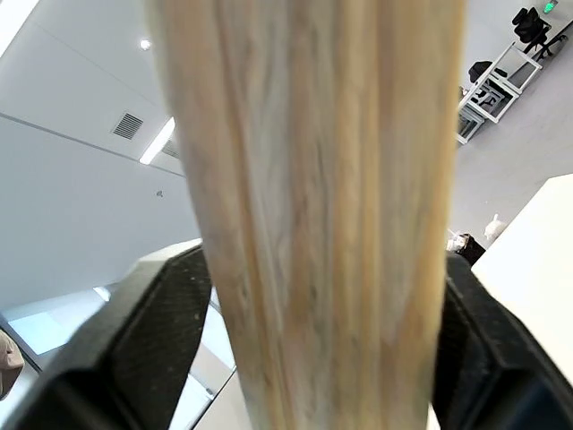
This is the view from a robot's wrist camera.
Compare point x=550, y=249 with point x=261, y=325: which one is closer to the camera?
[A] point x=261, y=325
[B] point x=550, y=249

A

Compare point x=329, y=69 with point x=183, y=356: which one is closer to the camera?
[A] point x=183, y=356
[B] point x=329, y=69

B

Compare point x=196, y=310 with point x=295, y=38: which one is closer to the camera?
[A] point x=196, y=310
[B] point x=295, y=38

B

